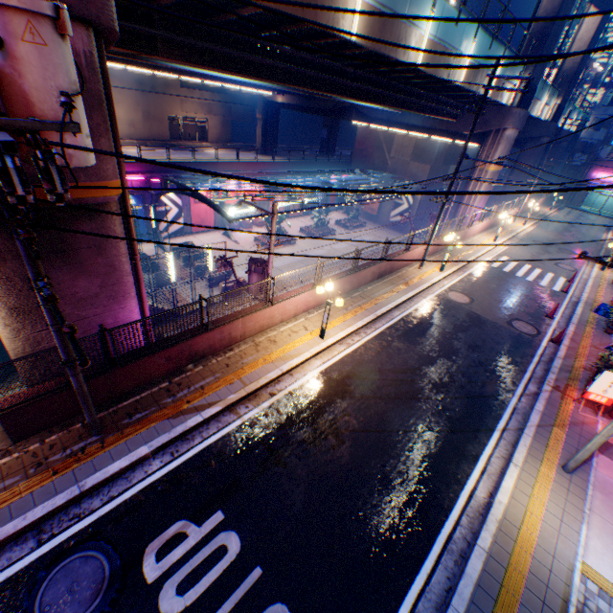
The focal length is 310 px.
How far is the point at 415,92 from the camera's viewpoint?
65.3 ft

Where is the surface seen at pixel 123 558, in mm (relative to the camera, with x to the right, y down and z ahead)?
(-3394, 4670, 5672)

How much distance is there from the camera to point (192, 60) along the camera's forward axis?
10750mm

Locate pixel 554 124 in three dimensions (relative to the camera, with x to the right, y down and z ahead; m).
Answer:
(26.94, -19.85, 33.34)

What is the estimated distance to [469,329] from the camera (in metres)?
13.9

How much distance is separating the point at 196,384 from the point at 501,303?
627 inches

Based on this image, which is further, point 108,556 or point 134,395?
point 134,395

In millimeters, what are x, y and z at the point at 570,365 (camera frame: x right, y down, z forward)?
(10614, 2369, 12328)

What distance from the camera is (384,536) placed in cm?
656

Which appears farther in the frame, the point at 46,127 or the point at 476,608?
the point at 476,608

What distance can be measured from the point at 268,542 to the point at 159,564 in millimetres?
2024

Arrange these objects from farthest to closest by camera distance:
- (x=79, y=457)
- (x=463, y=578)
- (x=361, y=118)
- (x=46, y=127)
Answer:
(x=361, y=118), (x=79, y=457), (x=463, y=578), (x=46, y=127)

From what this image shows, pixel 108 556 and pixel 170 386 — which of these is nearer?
pixel 108 556

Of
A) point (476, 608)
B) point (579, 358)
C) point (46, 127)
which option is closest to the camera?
point (46, 127)

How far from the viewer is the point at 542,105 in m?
30.2

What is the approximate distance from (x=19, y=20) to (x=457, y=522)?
10.8m

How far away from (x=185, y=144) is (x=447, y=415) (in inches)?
2011

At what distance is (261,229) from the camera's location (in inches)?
1467

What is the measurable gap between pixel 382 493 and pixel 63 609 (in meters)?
6.25

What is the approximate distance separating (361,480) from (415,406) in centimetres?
321

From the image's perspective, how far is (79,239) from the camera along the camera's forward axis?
7293 mm

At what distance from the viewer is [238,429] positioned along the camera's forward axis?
26.8ft

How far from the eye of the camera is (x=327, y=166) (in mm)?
42531
